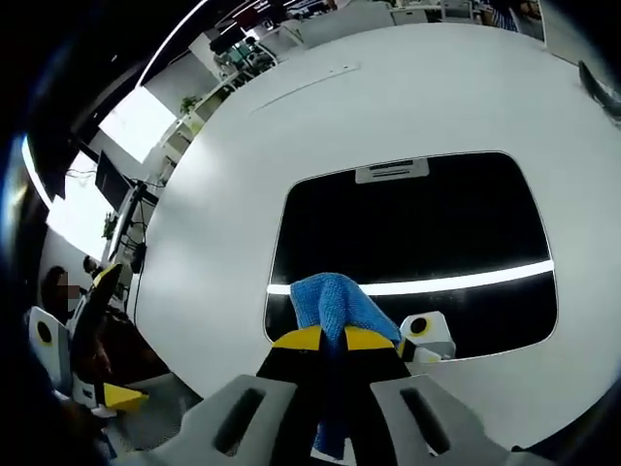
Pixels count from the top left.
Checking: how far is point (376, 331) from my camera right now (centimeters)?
The depth is 10.1cm.
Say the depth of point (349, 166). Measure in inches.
Approximately 7.7in.
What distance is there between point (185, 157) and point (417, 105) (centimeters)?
Roughly 82.9cm in a straight line.
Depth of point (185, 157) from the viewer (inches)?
Depth: 25.9in.
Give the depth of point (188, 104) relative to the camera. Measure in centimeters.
Looks like 250.3cm.
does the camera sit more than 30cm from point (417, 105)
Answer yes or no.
No.
